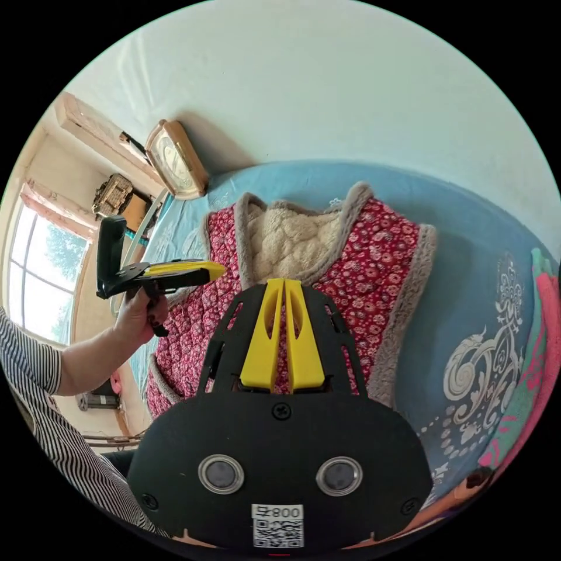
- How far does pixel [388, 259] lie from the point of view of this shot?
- About 7.3 inches
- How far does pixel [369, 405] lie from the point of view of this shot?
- About 1.7 inches
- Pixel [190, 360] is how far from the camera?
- About 11.8 inches
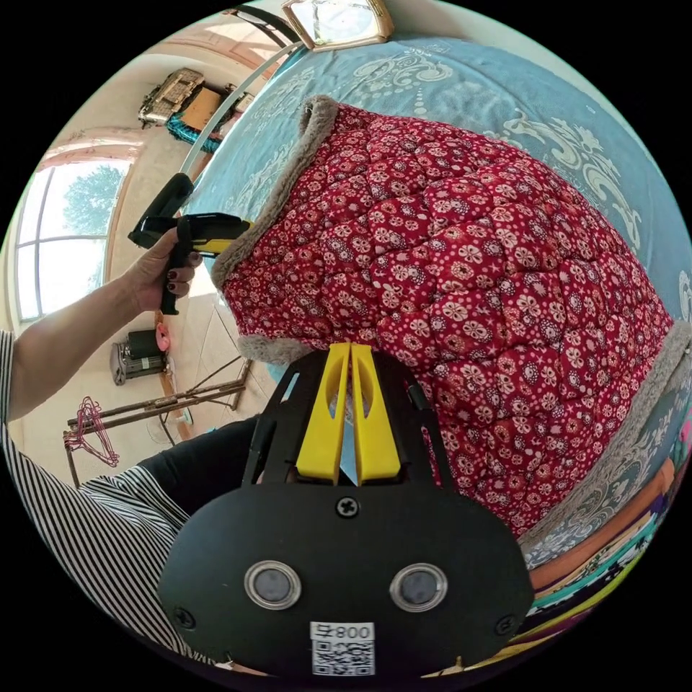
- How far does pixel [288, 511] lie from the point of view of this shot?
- About 1.7 inches
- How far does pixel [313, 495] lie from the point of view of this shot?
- About 1.8 inches
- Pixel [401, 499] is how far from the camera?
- About 1.8 inches
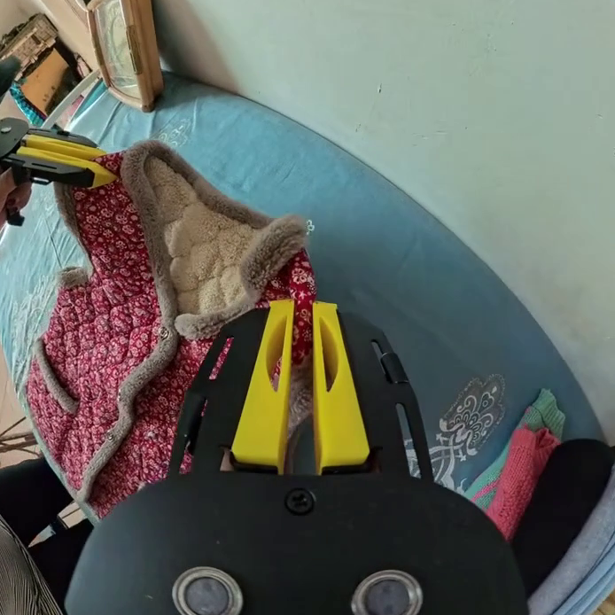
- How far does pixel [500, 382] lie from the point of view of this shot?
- About 12.7 inches
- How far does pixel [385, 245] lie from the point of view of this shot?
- About 14.0 inches
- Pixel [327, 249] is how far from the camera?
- About 14.2 inches
